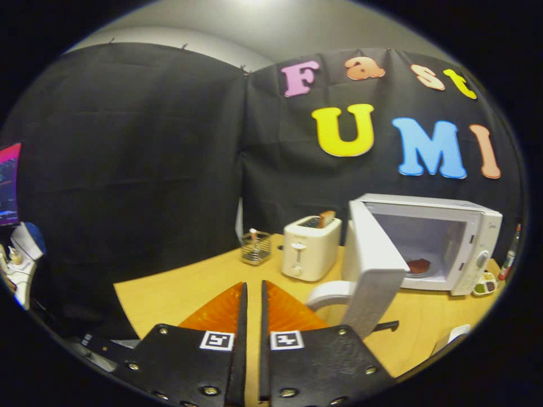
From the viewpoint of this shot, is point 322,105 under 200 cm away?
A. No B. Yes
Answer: B. Yes
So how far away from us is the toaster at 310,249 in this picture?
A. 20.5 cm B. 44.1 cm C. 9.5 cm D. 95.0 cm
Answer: B. 44.1 cm
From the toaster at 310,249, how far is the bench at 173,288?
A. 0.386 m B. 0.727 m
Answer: A. 0.386 m
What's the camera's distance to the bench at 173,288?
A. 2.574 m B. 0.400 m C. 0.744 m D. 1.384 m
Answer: B. 0.400 m
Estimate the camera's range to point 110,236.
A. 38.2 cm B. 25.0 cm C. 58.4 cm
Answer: C. 58.4 cm
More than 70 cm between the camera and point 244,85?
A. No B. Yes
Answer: B. Yes
